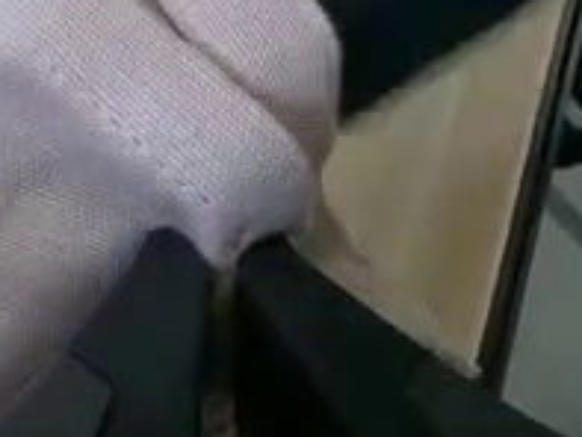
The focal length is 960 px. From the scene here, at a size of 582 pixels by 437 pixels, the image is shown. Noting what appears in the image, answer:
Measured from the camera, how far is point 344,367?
0.076m

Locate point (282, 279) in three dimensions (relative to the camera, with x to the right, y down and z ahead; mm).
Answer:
(-1, 6, 93)

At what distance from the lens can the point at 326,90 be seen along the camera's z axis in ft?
0.361

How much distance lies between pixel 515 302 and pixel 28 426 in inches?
15.49

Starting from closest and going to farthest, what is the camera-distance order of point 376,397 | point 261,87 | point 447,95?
point 376,397 < point 261,87 < point 447,95

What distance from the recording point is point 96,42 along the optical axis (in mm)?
100

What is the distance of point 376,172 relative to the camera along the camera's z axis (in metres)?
0.383

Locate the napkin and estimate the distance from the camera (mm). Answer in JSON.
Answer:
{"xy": [181, 208], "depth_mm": 99}

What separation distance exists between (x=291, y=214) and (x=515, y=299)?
350 mm

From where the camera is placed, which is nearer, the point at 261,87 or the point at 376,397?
the point at 376,397

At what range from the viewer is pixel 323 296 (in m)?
0.090

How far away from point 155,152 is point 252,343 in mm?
23

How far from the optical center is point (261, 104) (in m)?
0.103

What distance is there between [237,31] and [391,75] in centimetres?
2.2

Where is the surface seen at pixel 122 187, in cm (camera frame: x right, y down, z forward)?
(-1.8, -0.3, 10.1)

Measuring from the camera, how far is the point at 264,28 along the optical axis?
10.5 cm

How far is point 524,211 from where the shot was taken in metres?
0.459

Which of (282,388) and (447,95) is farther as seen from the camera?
(447,95)
